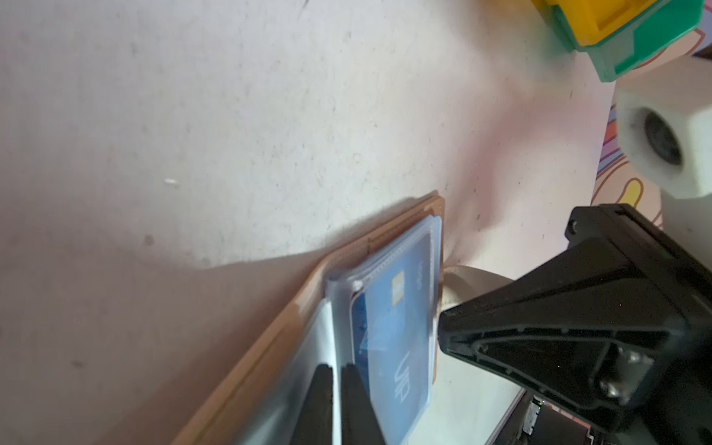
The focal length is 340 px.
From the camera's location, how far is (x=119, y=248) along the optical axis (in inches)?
2.51

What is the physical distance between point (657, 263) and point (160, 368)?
17.8cm

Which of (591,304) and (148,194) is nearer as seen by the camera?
(148,194)

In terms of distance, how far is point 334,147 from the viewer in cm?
9.9

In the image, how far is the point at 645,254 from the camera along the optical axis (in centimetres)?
14.8

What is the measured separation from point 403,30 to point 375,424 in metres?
0.106

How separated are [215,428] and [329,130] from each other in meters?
0.082

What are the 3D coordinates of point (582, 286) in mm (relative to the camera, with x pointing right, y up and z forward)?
(91, -23, 147)

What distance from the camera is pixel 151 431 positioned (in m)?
0.081

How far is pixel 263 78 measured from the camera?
0.247 feet

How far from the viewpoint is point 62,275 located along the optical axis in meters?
0.058

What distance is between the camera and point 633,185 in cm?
61.8

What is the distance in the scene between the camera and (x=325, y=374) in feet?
0.293

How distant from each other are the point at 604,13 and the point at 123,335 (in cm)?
26.4

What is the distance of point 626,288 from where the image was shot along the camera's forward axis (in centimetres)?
13.7

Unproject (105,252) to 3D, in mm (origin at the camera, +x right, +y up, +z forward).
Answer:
(-48, -5, 62)

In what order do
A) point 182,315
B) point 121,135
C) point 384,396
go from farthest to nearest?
point 384,396 > point 182,315 > point 121,135

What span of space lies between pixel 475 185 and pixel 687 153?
96 millimetres

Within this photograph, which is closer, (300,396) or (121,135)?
(121,135)

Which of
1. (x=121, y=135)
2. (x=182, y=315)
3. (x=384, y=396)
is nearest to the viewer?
(x=121, y=135)

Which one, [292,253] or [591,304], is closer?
[292,253]

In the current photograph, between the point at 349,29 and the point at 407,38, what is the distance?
3.0 centimetres

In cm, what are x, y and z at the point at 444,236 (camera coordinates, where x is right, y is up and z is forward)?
(4.4, -0.6, 17.7)
